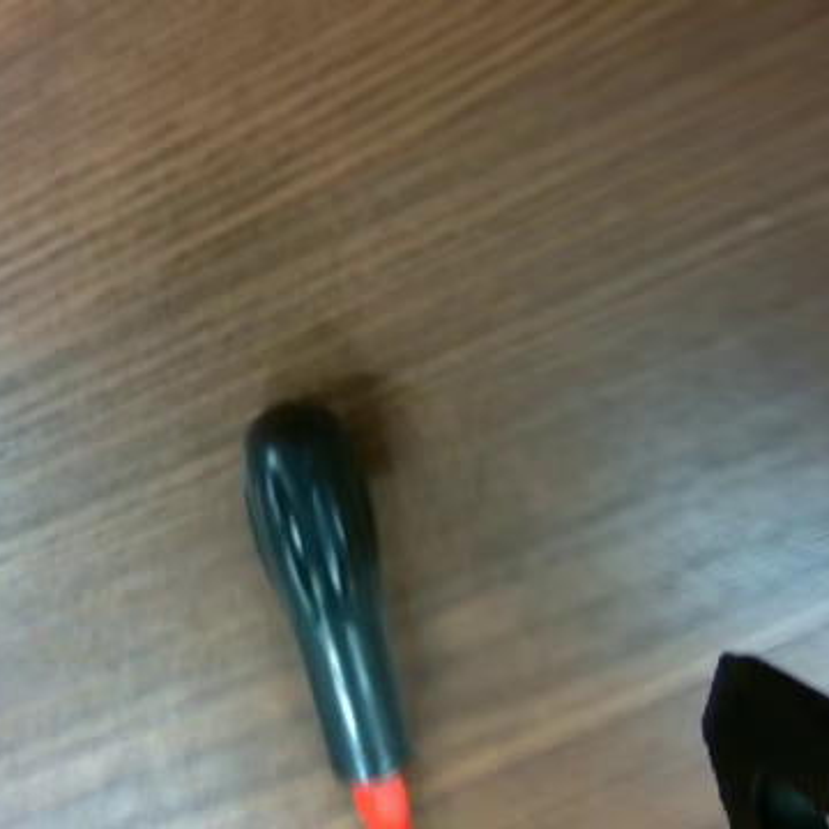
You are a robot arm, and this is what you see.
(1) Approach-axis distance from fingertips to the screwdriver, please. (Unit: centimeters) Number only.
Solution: 4.4
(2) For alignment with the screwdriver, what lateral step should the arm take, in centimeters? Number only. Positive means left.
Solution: 0.6
